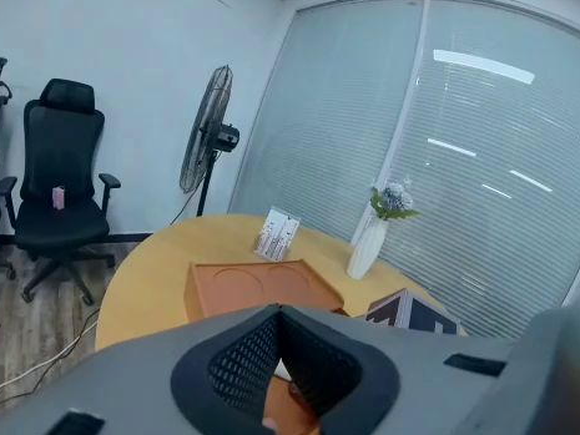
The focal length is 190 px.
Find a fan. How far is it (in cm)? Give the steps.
Pixel: (212, 138)
Edges: (191, 133), (234, 147)
Apparent span = √((234 - 191)² + (147 - 133)²) = 45 px
True span ≈ 26.9 cm
Depth = focal length · true span / apparent span = 190 · 26.9 / 45 = 113.6 cm
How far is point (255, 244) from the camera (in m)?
0.55
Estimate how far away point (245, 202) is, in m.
1.59
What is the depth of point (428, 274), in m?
0.73
